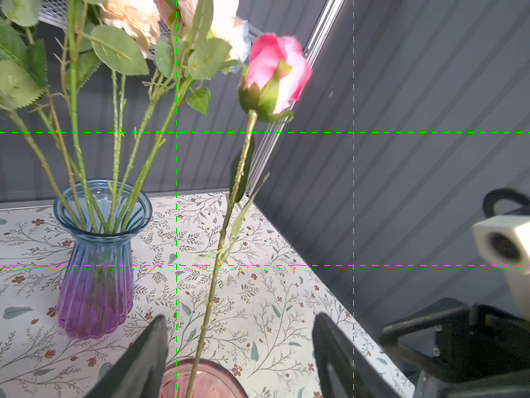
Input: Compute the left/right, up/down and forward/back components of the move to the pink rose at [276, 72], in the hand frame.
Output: 2.7 cm right, 9.2 cm up and 10.9 cm forward.
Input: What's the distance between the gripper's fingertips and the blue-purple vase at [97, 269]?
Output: 25.8 cm.
